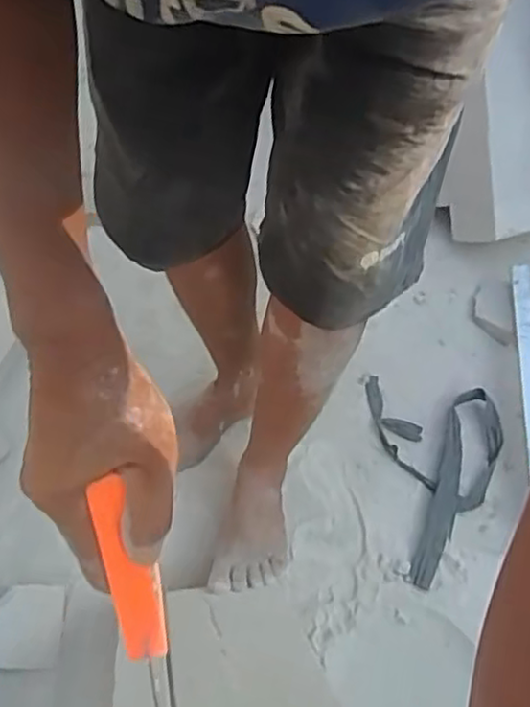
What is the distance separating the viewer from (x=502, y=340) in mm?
1250

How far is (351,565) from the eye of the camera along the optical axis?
988 mm

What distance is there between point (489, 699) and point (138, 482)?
16.8cm

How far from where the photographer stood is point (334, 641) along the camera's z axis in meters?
0.92

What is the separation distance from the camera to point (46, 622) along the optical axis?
87.2 cm

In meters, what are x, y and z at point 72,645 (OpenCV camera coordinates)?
(-0.254, 0.384, 0.865)

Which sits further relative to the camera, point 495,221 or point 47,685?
point 495,221

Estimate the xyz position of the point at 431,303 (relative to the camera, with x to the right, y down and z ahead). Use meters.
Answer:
(0.306, -0.094, 1.301)

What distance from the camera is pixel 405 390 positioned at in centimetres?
117.3

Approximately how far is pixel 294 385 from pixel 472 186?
65.0cm

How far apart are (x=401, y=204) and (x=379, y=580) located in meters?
0.57

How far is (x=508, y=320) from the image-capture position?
126.7 centimetres

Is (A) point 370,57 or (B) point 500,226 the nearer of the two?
(A) point 370,57

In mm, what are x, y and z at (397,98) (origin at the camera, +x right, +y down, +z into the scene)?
(99, -194, 530)

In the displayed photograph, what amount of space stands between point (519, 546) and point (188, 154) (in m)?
0.52

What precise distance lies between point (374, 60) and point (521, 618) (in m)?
0.42

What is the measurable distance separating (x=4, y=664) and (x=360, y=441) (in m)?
0.62

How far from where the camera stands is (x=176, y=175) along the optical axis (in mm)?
663

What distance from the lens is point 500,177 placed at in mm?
1259

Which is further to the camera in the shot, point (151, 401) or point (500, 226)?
point (500, 226)

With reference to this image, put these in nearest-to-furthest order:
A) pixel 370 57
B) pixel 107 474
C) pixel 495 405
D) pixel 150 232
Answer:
1. pixel 107 474
2. pixel 370 57
3. pixel 150 232
4. pixel 495 405

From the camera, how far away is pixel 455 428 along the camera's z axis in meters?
1.13

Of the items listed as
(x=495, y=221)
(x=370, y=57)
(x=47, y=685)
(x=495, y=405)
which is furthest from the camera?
(x=495, y=221)
